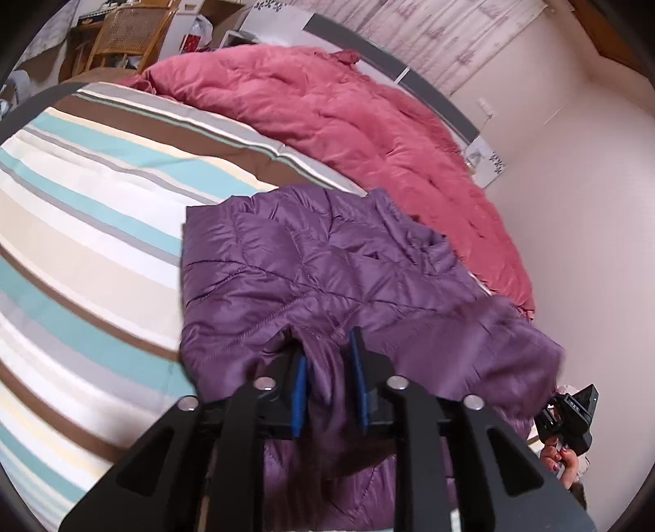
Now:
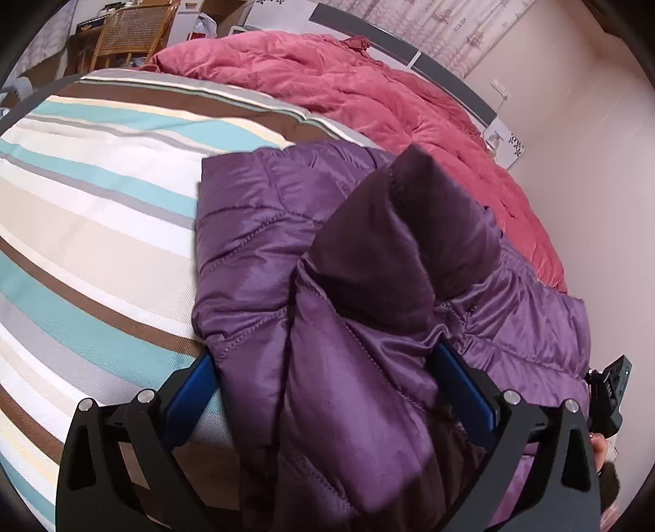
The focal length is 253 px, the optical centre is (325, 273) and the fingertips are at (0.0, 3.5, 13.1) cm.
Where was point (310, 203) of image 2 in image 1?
[265, 257]
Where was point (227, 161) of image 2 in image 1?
[206, 214]
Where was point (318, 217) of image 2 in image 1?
[270, 268]
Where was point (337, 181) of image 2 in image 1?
[291, 232]
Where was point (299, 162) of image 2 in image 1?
[262, 215]
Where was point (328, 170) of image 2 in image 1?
[286, 218]
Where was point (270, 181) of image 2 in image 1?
[237, 237]
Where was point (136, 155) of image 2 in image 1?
[130, 193]
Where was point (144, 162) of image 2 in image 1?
[137, 202]
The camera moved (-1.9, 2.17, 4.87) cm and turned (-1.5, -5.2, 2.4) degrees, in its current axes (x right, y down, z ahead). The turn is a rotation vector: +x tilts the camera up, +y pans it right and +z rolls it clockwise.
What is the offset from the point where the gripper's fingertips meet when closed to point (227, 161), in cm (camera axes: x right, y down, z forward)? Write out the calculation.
Same point in image 1: (206, 214)
Lens distortion: too large to triangulate
Depth by eye ~ 14.3 cm
Right of the camera ~ -6.3 cm
Down from the camera ~ -7.3 cm
From the fingertips = (right, down, depth) - fingertips = (-6.3, -7.3, 14.3) - (0.0, 3.5, 13.1) = (-6.3, -10.8, 1.2) cm
Between the fingers? no
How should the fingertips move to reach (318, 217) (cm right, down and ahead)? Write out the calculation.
Same point in image 1: (270, 268)
Lens distortion: small
Corrected for the turn = (270, 268) rotated by (1.5, 5.2, -2.4) degrees = (293, 263)
Disparity in y = 263 - 217 = 46 px
Pixels from centre = 263 - 273 = -10 px
Depth = (focal length * move down - pixels from centre * move ahead) / disparity = (253 * 2.17 - (-10) * 4.87) / 46 = (549.01 - (-48.7)) / 46 = 597.71 / 46 = 13.0 cm
Right of the camera = (x - centre x) * depth / focal length = (318 - 325) * 13.0 / 253 = -0.4 cm
Down from the camera = (y - centre y) * depth / focal length = (217 - 273) * 13.0 / 253 = -2.9 cm
From the fingertips = (right, down, depth) - fingertips = (-0.4, -2.9, 13.0) - (0.0, 3.5, 13.1) = (-0.4, -6.4, -0.1) cm
Between the fingers? no
